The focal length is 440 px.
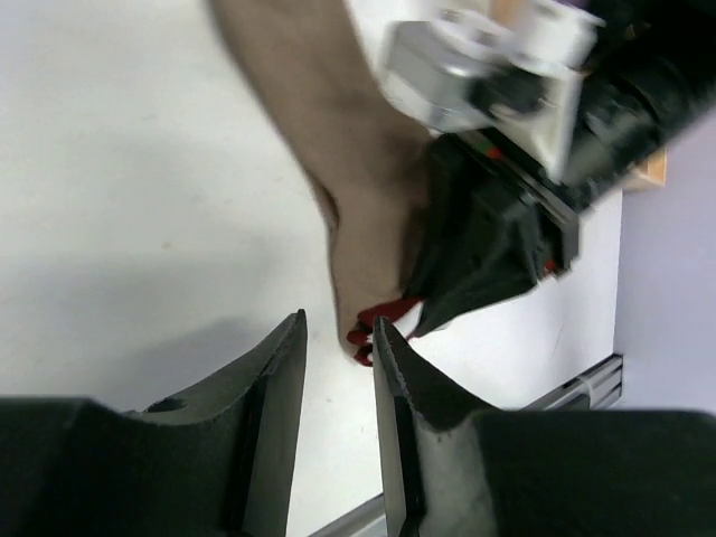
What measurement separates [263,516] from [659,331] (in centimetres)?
76.7

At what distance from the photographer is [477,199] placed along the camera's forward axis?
0.629 feet

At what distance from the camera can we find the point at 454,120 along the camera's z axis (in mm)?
152

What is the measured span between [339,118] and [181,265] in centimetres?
11.6

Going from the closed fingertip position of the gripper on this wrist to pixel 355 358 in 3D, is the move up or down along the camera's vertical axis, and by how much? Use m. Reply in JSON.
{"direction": "down", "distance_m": 0.033}

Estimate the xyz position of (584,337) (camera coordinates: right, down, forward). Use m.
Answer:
(0.303, 0.088, 0.578)

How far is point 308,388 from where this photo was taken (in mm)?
240

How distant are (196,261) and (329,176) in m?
0.09

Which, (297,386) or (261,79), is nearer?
(297,386)

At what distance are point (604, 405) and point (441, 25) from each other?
67.8 centimetres

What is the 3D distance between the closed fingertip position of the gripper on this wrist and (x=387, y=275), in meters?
0.12

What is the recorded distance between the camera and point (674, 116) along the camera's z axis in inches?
7.75

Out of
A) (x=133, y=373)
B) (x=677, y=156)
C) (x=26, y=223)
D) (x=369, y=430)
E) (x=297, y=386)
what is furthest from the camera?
(x=677, y=156)

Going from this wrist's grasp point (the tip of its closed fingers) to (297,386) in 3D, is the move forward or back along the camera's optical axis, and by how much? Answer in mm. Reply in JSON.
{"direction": "back", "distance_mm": 27}

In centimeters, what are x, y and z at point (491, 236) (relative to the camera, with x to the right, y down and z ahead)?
(6.2, -1.6, 19.9)

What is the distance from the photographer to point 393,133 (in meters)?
0.26

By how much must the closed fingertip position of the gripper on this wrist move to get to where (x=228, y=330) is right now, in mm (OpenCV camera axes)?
(-53, 10, 54)

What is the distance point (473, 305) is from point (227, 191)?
0.16 meters

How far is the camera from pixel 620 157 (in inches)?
7.95

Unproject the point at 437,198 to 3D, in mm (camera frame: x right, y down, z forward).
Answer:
(42, -38, 226)

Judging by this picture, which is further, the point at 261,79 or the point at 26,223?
the point at 261,79

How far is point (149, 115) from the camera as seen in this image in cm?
17.1

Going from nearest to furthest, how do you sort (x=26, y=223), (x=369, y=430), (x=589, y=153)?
1. (x=26, y=223)
2. (x=589, y=153)
3. (x=369, y=430)

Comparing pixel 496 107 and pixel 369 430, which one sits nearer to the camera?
pixel 496 107

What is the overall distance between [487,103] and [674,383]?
2.366 feet

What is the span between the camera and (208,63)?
0.19 meters

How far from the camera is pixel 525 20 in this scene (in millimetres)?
132
